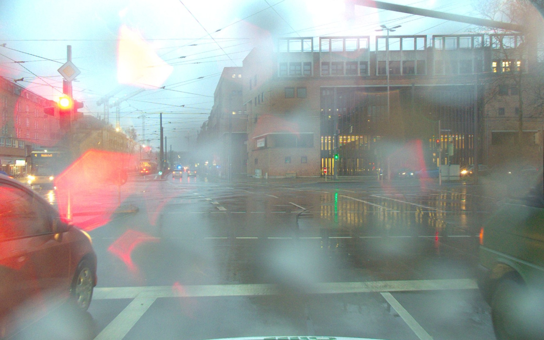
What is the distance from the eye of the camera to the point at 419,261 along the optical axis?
7362 mm

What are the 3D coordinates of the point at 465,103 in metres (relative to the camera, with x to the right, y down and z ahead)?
(19.64, -6.32, 47.67)

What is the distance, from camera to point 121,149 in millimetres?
12712

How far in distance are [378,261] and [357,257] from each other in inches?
14.0

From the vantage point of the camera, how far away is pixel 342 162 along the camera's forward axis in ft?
220

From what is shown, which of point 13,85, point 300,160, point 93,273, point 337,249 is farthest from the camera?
point 300,160

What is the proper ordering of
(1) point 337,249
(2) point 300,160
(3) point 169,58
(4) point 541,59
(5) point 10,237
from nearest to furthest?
1. (5) point 10,237
2. (1) point 337,249
3. (3) point 169,58
4. (4) point 541,59
5. (2) point 300,160

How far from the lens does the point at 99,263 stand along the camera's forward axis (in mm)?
4996

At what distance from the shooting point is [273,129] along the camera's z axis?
225 ft

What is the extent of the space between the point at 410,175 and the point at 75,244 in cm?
4822

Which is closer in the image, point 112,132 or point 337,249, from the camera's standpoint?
point 337,249

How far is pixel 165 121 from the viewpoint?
13163 millimetres

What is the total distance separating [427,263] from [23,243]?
18.9ft

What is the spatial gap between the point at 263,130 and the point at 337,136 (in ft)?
51.3

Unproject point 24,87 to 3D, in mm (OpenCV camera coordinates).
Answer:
(-6496, -1954, 11787)

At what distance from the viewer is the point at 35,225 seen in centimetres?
399

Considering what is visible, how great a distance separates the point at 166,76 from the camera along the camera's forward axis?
12.9 metres

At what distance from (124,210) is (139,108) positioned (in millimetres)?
4201

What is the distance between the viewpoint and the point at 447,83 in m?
67.7

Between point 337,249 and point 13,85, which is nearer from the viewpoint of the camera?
point 337,249

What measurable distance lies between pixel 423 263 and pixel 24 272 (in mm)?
5731

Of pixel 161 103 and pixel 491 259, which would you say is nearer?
pixel 491 259

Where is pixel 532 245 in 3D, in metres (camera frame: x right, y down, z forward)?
(1.96, 0.57, 3.51)
